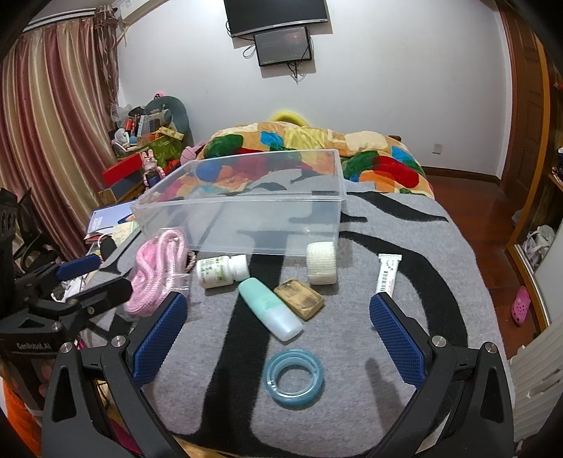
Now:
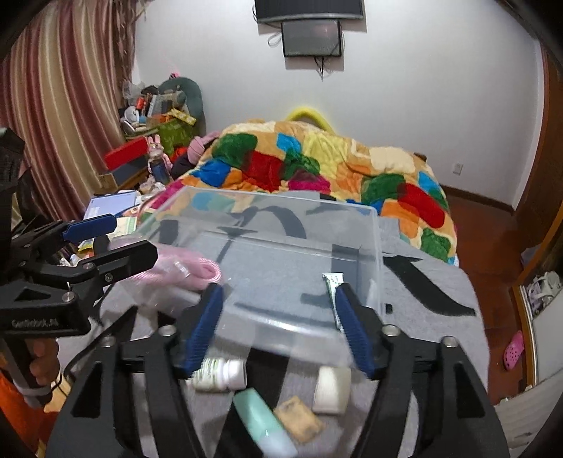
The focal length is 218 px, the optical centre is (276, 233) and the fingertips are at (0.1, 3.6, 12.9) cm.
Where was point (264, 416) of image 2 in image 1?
[265, 295]
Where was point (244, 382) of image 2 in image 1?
[247, 272]
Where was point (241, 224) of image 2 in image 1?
[233, 195]
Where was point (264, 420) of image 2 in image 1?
[266, 298]
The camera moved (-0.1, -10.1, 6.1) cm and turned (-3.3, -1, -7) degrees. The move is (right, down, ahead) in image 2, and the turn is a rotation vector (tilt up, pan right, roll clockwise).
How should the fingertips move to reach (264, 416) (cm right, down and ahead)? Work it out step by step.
Match in image 1: (265, 295)
Lens distortion: too large to triangulate
Depth by eye ≈ 12.4 cm
Right of the camera ≈ -0.9 cm
Down from the camera ≈ 14.1 cm
From the fingertips = (right, down, depth) − fingertips = (-0.9, 14.1, 12.4) − (0.1, 3.6, 12.9) = (-1.0, 10.5, -0.5) cm
Would closing now pinch that exact spot? no
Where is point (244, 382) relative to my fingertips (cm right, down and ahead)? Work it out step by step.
Match in image 1: (247, 272)
Lens distortion: too large to triangulate
Depth by eye ≈ 14.3 cm
Right of the camera ≈ -2.6 cm
Down from the camera ≈ 11.9 cm
From the fingertips = (right, down, depth) − fingertips = (-2.6, 11.9, 14.3) − (0.1, 3.6, 12.9) = (-2.7, 8.3, 1.4) cm
Would closing now pinch that exact spot? no
